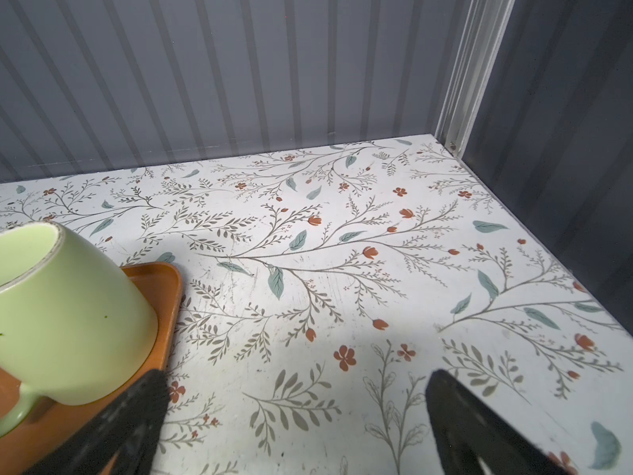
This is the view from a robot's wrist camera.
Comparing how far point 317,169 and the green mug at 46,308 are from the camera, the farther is point 317,169.
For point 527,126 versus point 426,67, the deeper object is point 426,67.
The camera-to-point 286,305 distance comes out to 23.3 cm.
